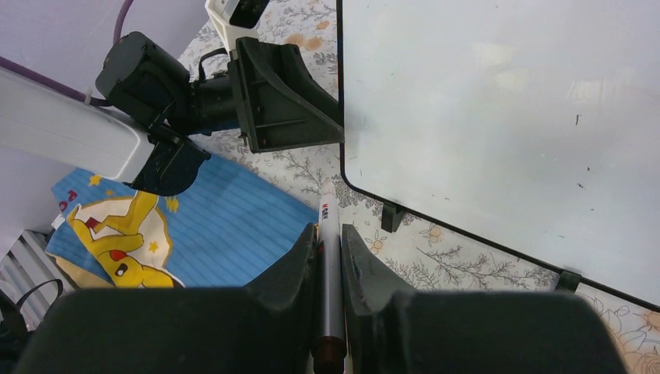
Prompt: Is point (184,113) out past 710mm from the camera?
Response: no

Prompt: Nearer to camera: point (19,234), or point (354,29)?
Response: point (354,29)

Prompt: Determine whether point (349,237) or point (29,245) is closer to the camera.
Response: point (349,237)

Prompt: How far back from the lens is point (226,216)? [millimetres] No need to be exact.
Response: 434mm

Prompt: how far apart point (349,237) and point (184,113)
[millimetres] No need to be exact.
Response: 281mm

